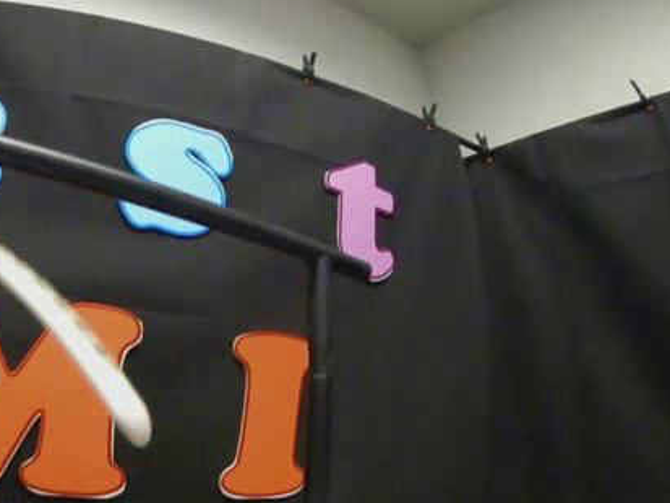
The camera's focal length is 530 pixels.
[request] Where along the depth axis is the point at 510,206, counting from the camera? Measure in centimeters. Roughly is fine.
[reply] 139 cm
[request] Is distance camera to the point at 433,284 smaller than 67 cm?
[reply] No
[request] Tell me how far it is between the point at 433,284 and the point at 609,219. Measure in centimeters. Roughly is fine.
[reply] 49 cm
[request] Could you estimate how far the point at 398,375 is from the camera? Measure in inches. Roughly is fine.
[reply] 41 in
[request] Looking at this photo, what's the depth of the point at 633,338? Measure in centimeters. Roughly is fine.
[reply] 100 cm
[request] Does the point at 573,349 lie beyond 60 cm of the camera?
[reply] Yes
